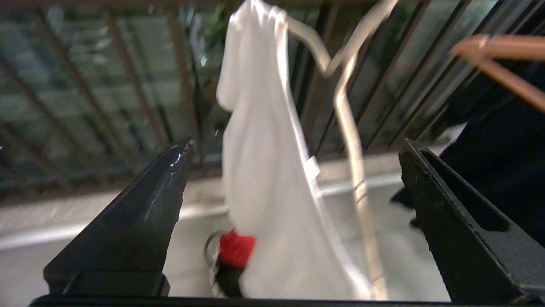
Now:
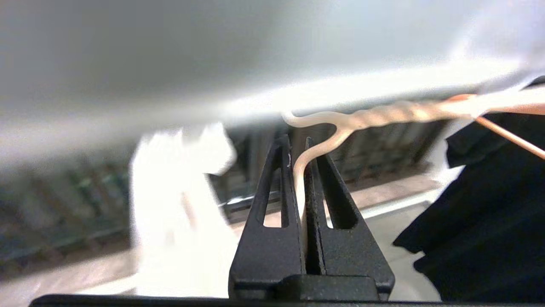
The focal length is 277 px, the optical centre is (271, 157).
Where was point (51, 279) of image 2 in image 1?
[66, 207]
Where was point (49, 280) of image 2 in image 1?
[64, 208]
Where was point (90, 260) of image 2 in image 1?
[101, 194]
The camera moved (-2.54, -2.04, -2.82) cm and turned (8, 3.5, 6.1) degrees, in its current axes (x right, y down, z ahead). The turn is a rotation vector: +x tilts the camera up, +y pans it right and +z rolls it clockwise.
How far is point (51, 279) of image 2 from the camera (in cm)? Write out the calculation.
Same point in image 1: (66, 207)
Lens distortion: small
With the camera's turn undone = (66, 207) rotated by (-8, -3.5, -6.1) degrees = (38, 277)
Parallax in x = 38 - 51 = -13 px
Pixels from centre = 38 - 271 = -233 px
Depth = (focal length * move right - pixels from centre * move ahead) / parallax = (277 * (-2.54) - (-233) * (-2.82)) / (-13) = (-703.58 - 657.06) / (-13) = -1360.64 / (-13) = 104.7 cm
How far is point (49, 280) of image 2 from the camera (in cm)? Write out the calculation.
Same point in image 1: (64, 208)
Lens distortion: small
With the camera's turn undone = (64, 208) rotated by (-8, -3.5, -6.1) degrees = (36, 278)
Parallax in x = 36 - 49 = -13 px
Pixels from centre = 36 - 271 = -235 px
Depth = (focal length * move right - pixels from centre * move ahead) / parallax = (277 * (-2.54) - (-235) * (-2.82)) / (-13) = (-703.58 - 662.7) / (-13) = -1366.28 / (-13) = 105.1 cm
